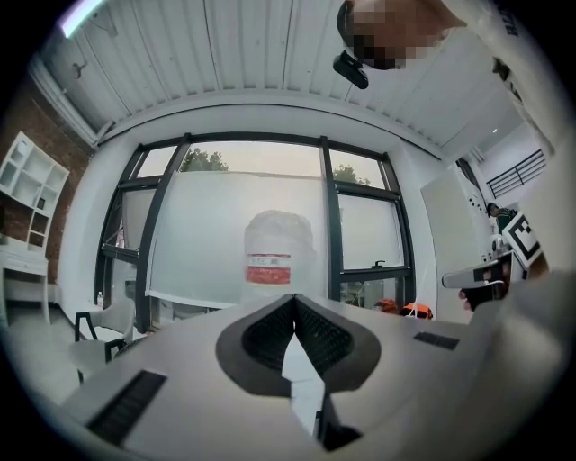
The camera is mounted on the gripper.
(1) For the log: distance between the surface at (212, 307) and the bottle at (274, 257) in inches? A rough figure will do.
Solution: 36
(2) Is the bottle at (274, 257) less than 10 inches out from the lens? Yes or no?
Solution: no
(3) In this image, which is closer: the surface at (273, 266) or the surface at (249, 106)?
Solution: surface at (273, 266)
